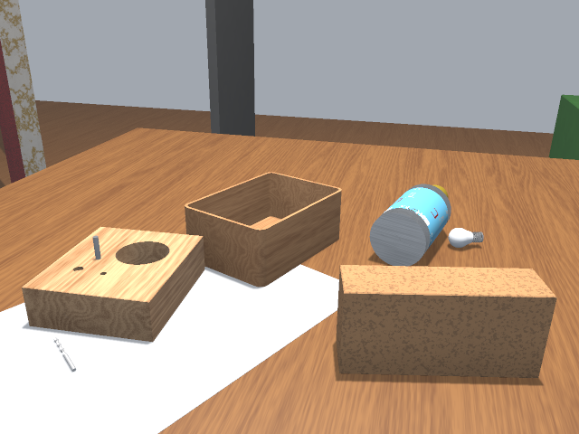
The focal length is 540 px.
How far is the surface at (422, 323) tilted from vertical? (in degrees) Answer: 0°
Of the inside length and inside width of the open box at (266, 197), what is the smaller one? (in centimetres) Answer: 9.7 cm
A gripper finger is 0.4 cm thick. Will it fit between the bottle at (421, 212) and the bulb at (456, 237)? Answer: yes
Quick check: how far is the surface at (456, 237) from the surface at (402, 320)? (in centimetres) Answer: 23.5 cm
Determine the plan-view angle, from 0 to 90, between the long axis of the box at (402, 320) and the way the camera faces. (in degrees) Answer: 89°
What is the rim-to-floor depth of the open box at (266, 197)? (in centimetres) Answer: 5.6 cm
